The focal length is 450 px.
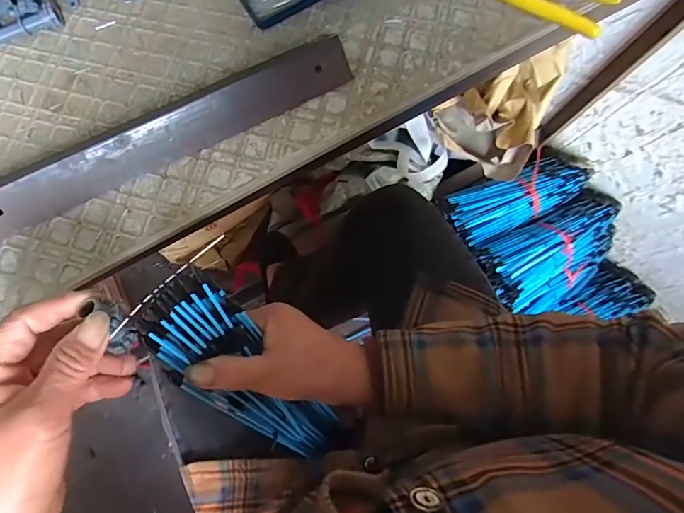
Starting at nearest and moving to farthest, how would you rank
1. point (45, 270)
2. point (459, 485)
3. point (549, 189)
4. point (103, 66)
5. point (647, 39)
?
point (459, 485) → point (45, 270) → point (103, 66) → point (647, 39) → point (549, 189)

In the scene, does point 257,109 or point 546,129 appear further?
point 546,129

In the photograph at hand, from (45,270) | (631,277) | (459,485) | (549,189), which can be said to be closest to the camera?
(459,485)

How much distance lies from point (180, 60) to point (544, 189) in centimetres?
79.5

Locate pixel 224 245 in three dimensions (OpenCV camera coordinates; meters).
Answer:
(-0.282, -0.026, 1.043)

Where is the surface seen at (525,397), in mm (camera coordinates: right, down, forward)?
(113, 88, 315)

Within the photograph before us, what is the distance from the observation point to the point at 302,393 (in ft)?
1.043

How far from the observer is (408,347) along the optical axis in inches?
12.96

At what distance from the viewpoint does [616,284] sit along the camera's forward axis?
1034 mm

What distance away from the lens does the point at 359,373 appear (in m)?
0.323

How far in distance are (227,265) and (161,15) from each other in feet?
2.425

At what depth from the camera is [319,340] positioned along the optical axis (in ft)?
1.066

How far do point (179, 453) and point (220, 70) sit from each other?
0.406 m

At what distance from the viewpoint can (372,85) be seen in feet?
1.154

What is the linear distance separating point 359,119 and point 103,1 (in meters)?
0.244

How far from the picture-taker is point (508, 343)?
1.074 feet

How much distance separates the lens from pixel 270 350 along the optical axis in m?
0.316

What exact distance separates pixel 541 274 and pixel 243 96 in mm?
752

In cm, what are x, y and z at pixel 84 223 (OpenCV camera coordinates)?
(-19.3, -2.5, 31.6)

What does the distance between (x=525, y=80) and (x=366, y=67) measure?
0.629m

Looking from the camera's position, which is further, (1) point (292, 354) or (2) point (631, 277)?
(2) point (631, 277)

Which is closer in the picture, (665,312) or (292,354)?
(292,354)

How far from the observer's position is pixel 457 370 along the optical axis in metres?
0.325
